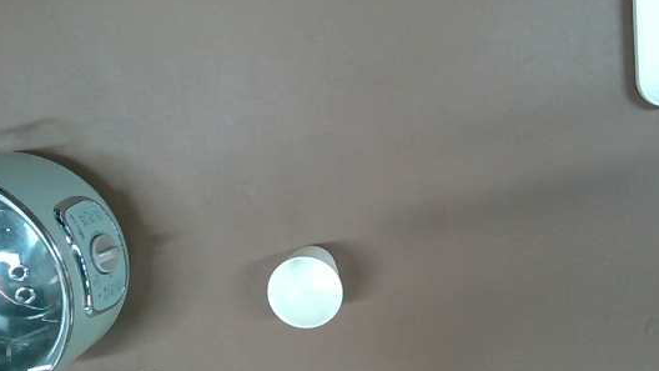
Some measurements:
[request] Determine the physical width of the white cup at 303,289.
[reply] Around 8.0 cm across.
